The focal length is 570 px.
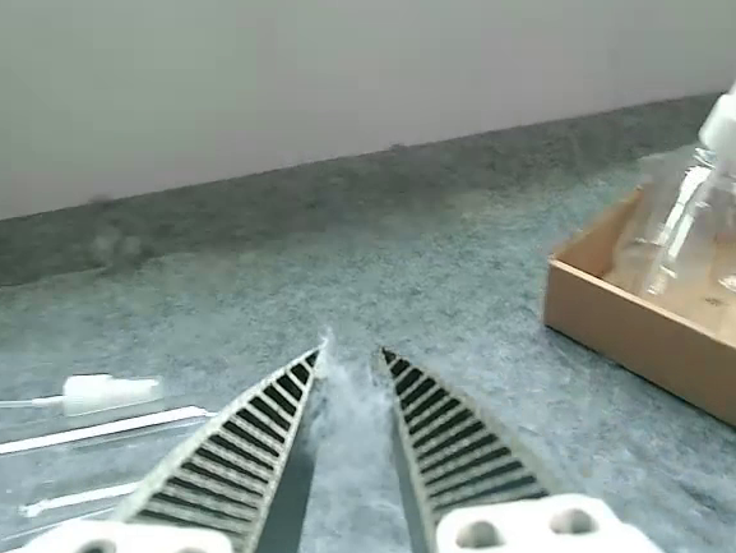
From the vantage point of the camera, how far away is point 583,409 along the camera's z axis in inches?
10.58

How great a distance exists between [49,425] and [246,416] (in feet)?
0.68

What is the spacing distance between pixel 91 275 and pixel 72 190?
10.4 centimetres

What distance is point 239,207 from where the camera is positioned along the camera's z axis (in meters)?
0.42

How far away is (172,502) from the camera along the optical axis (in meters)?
0.09

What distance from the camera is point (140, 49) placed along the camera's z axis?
0.39 m

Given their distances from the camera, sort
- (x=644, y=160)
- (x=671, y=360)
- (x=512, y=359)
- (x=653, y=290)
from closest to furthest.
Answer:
(x=671, y=360), (x=512, y=359), (x=653, y=290), (x=644, y=160)

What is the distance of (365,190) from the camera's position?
0.43m

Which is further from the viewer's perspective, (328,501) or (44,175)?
(44,175)

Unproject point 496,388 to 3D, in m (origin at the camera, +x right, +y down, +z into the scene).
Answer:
(0.062, 0.054, 0.279)

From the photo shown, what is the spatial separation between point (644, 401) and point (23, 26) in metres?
0.42

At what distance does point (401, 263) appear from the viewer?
1.187 ft

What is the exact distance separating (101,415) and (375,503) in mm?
128

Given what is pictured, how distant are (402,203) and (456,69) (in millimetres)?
135

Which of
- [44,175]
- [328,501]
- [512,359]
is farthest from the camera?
[44,175]

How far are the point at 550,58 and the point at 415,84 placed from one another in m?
0.12

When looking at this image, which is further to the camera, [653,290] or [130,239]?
[130,239]

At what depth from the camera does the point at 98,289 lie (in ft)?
1.14

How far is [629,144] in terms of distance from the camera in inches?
19.15

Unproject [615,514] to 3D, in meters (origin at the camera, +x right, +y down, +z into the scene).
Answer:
(0.097, 0.093, 0.228)

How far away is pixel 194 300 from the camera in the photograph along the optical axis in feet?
1.11

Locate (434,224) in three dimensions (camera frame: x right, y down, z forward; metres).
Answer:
(0.046, -0.036, 0.397)

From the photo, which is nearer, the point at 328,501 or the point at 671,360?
the point at 328,501
